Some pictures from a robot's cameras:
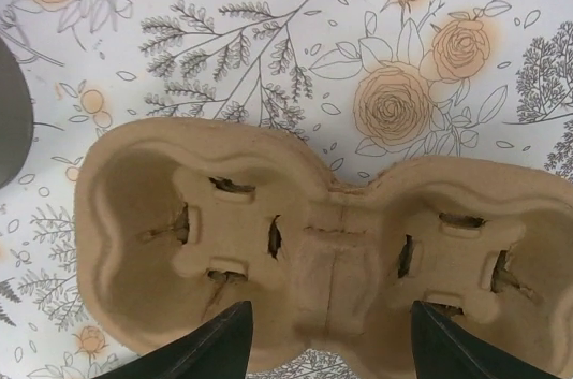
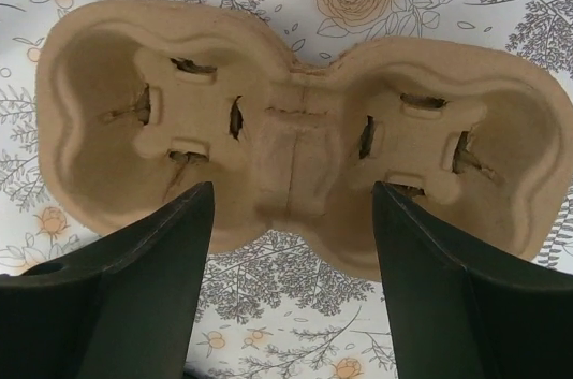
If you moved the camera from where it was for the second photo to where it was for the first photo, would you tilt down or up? Up.
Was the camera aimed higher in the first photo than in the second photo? Yes.
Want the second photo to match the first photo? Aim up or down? Up.
